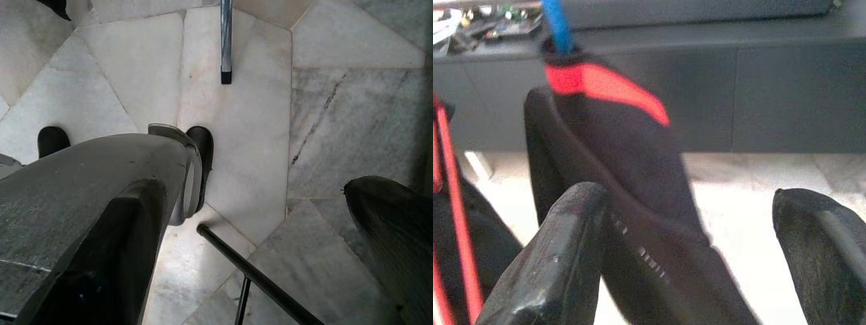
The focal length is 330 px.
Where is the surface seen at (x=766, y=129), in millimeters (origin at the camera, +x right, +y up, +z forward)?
(320, 91, 875)

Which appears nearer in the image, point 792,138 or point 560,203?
point 560,203

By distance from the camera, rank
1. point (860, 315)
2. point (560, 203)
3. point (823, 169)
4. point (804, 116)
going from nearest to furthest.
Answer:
point (860, 315) < point (560, 203) < point (804, 116) < point (823, 169)

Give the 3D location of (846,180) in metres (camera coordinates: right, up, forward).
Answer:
(0.668, -0.061, 1.072)

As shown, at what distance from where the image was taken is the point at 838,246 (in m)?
0.07

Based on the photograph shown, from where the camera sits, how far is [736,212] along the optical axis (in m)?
1.03

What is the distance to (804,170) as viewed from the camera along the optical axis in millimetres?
1127

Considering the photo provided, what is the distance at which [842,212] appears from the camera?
0.244 feet

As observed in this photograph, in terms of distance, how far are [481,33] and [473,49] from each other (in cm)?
6.6

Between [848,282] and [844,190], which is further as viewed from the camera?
[844,190]

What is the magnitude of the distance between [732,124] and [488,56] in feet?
2.23

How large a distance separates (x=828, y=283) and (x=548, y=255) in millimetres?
59

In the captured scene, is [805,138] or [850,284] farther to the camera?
[805,138]

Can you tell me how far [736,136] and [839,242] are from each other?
86.9cm

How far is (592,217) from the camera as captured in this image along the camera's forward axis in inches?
3.08

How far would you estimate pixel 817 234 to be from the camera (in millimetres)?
74

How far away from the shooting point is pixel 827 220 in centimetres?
7.2

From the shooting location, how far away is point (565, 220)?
7.3cm

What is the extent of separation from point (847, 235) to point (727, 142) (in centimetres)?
88.0

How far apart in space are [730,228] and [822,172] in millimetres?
416

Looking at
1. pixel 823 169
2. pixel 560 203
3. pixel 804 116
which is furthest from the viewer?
pixel 823 169

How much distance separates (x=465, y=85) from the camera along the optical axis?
3.134ft

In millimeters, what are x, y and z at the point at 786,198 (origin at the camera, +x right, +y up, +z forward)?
(39, -10, 91)
